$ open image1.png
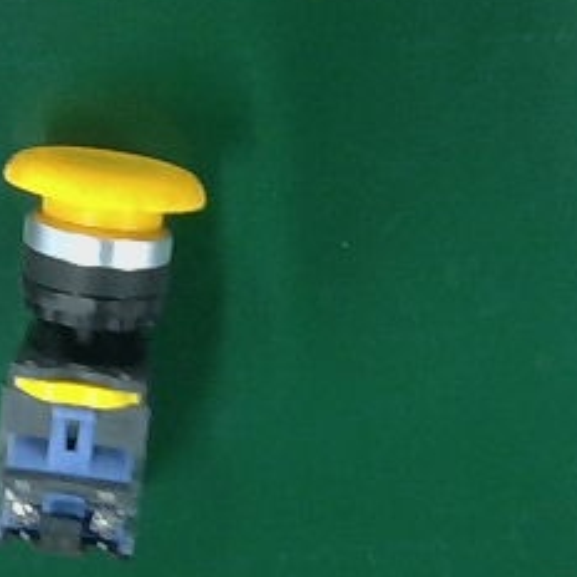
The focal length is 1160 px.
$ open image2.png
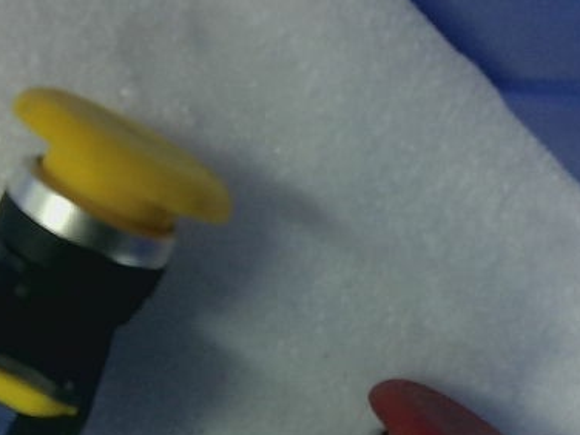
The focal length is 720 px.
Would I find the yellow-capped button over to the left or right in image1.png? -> left
